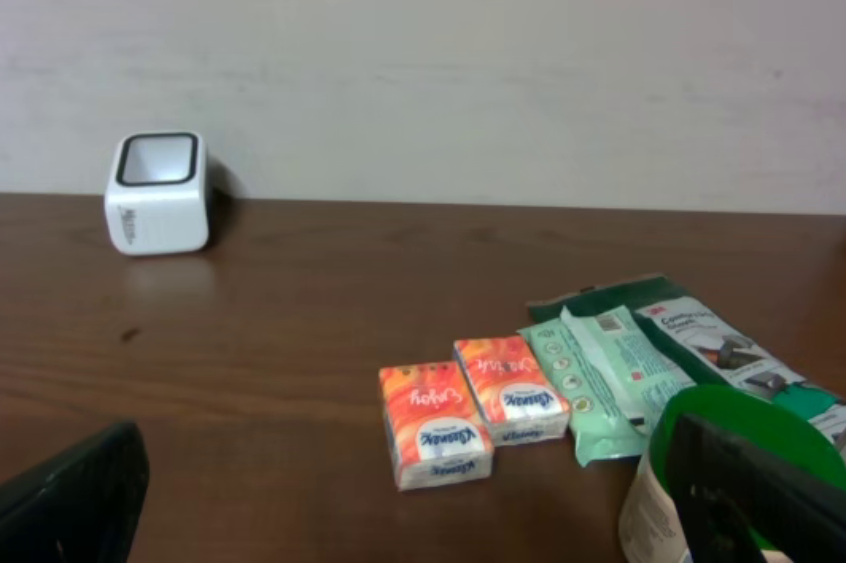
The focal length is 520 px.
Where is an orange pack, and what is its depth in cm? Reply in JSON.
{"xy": [439, 441], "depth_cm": 27.7}
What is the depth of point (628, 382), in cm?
32.1
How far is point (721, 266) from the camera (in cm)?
50.9
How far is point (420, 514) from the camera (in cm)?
27.0
